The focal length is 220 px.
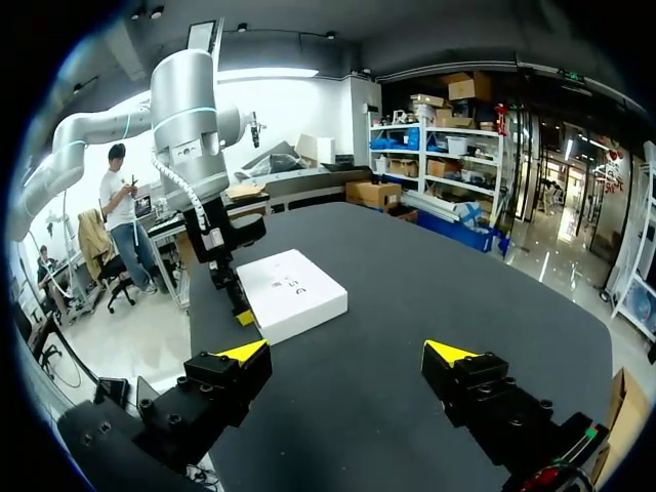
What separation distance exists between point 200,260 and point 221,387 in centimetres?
25.4

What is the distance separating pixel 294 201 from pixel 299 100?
81.45 inches

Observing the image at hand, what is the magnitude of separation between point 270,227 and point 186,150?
0.60 meters

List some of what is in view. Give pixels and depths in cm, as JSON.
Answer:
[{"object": "box", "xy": [292, 292], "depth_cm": 33.9}]

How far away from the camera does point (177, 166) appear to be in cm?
18.0

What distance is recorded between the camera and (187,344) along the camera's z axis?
3.821 ft

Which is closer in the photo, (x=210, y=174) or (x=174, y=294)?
(x=210, y=174)

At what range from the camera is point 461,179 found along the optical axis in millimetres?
2443

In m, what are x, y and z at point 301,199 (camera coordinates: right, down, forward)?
(-0.478, -0.719, 2.382)

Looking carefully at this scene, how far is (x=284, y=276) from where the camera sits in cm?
38.2

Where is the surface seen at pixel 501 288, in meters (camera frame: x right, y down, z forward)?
(0.354, 0.060, 0.386)

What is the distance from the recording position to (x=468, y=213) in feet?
7.09

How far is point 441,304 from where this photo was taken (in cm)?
35.9

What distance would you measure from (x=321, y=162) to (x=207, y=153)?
347.1 cm

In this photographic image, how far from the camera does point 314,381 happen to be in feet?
0.79

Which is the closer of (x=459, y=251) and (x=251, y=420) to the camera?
(x=251, y=420)

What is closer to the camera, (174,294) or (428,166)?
(174,294)

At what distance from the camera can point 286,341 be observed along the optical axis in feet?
0.98
